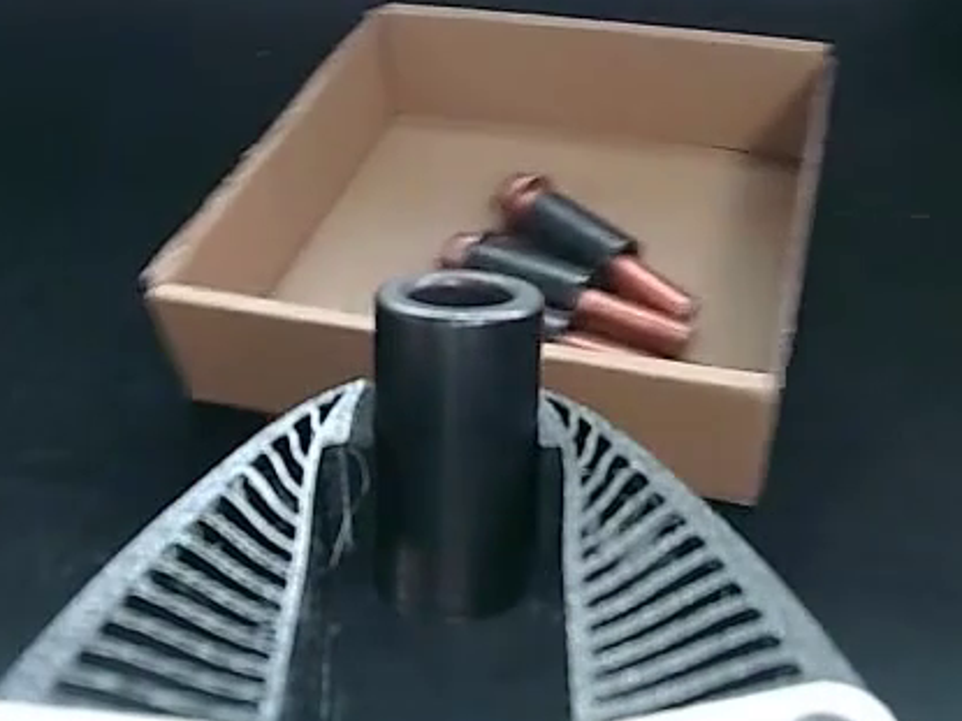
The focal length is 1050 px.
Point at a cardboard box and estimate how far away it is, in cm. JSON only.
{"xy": [223, 258], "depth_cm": 31.5}
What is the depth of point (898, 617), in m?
0.23
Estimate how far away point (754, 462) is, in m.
0.26
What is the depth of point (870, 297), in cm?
31.1
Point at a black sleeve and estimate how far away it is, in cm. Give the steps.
Location: (460, 441)
Opposite edges: (451, 615), (460, 272)
Span in the image = √((460 - 451)² + (615 - 272)²) = 343 px
Actual span ≈ 3.9 cm
Distance = focal length × actual span / span in the image = 1050 × 3.9 / 343 = 11.9 cm
